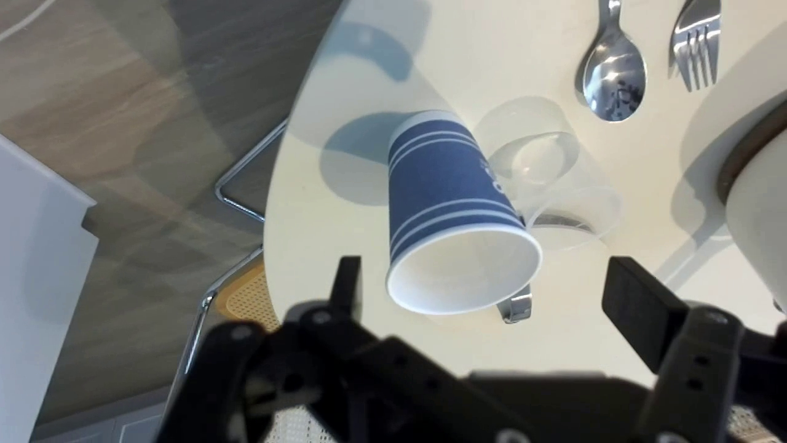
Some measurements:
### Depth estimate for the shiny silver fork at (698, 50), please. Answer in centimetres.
28.8 centimetres

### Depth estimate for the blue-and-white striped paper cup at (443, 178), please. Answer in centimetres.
26.3 centimetres

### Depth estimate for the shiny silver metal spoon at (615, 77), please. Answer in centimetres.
28.7 centimetres

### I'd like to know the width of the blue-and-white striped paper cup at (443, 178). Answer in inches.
2.9 inches

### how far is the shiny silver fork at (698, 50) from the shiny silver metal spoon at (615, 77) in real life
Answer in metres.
0.056 metres

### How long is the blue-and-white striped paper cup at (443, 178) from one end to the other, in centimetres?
12.5 centimetres

